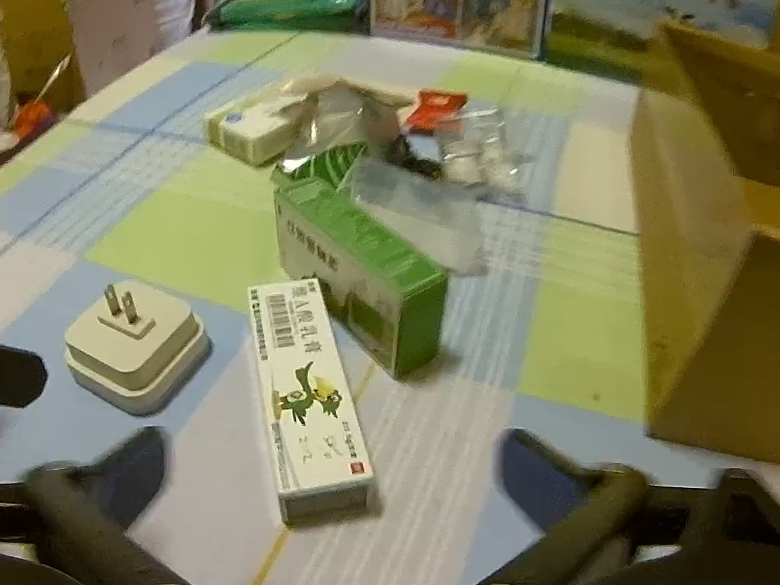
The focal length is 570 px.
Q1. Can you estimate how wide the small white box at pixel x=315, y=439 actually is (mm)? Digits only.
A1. 39

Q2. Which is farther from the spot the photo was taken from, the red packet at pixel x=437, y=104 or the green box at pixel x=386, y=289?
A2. red packet

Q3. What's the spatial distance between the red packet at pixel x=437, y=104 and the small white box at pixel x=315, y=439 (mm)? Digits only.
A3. 351

